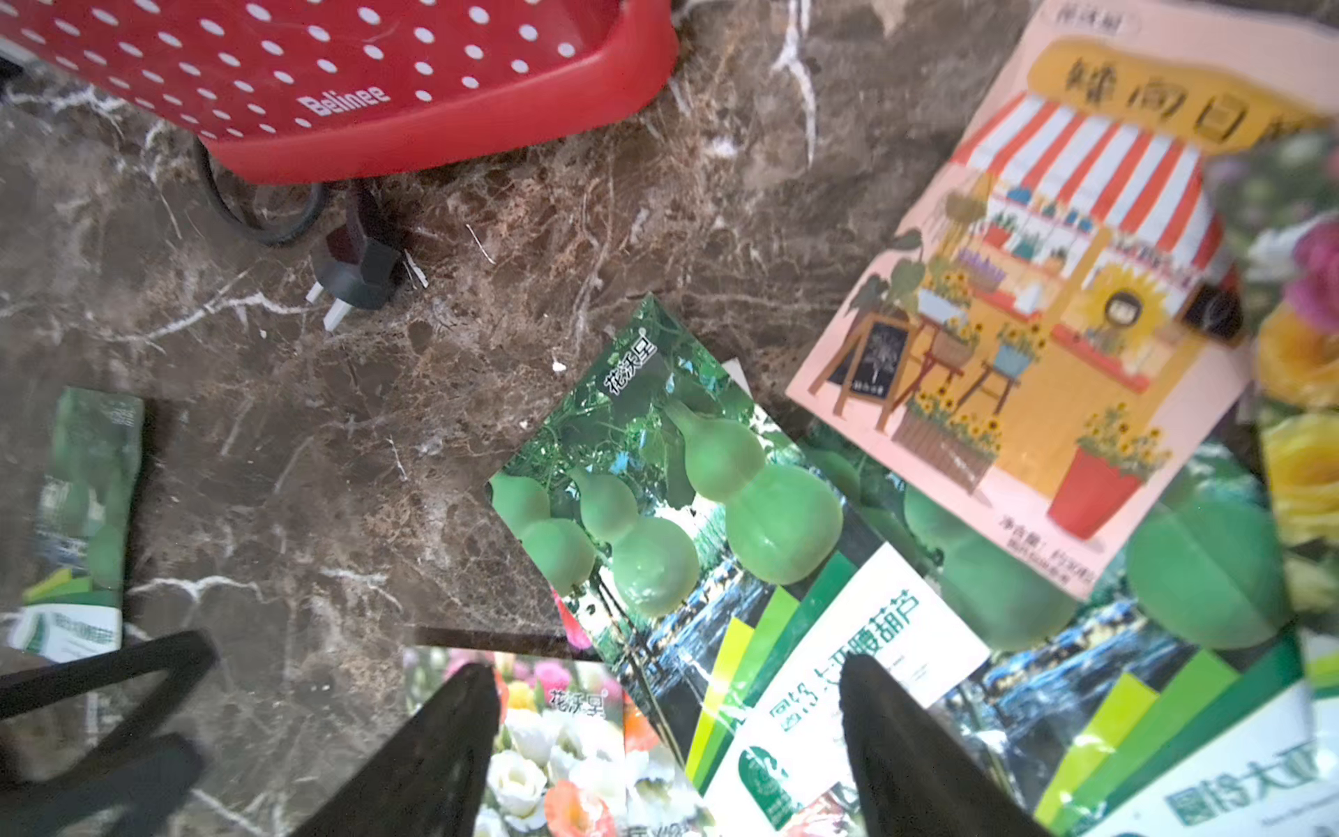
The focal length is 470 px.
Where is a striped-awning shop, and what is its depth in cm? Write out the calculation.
Pixel: (1118, 172)
Edge pixels: (1090, 215), (1131, 126)
Apparent size = sqrt((1131 - 1090)^2 + (215 - 126)^2) = 98 px
Physical size ≈ 3.1 cm
Distance = focal length * physical size / apparent size = 470 * 3.1 / 98 = 14.9 cm
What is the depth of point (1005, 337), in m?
0.161
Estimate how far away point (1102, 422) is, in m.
0.154
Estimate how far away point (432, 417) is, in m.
0.243
